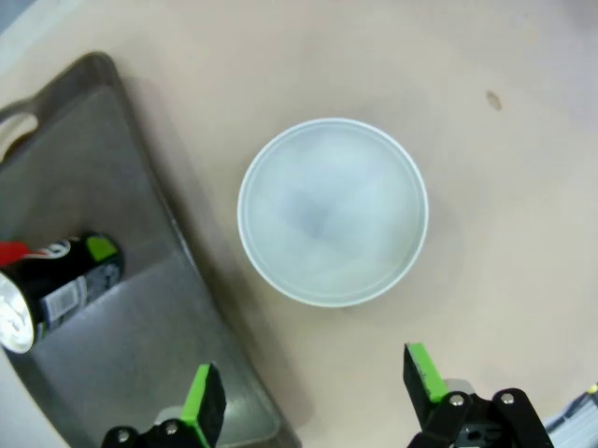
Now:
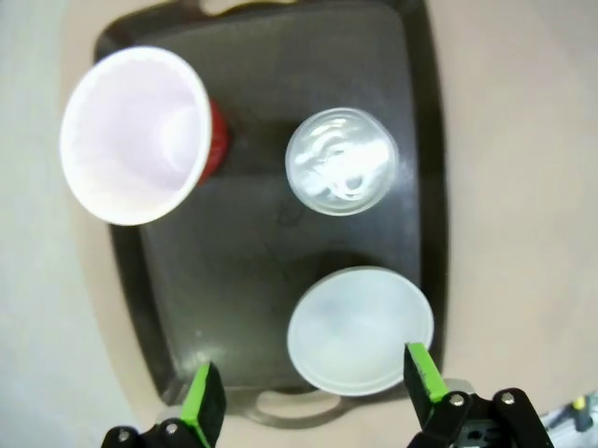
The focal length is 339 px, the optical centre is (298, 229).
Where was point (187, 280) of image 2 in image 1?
[65, 377]
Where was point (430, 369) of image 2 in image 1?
on the gripper
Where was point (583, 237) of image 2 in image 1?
[473, 237]
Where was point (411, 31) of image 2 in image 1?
[126, 99]
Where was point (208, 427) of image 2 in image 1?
on the gripper
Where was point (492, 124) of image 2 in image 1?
[254, 154]
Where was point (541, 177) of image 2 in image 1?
[357, 189]
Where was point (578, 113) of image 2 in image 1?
[402, 71]
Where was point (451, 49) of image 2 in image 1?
[178, 89]
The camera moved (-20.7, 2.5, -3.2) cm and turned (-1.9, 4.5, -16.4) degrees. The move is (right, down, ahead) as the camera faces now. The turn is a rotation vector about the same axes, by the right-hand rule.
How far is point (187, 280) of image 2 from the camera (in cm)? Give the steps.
Match in image 1: (65, 377)
Lens distortion: too large to triangulate
Estimated depth ≈ 29.4 cm
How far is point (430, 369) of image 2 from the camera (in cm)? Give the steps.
Match in image 1: it moves with the camera, so can't triangulate
Estimated depth ≈ 11.0 cm
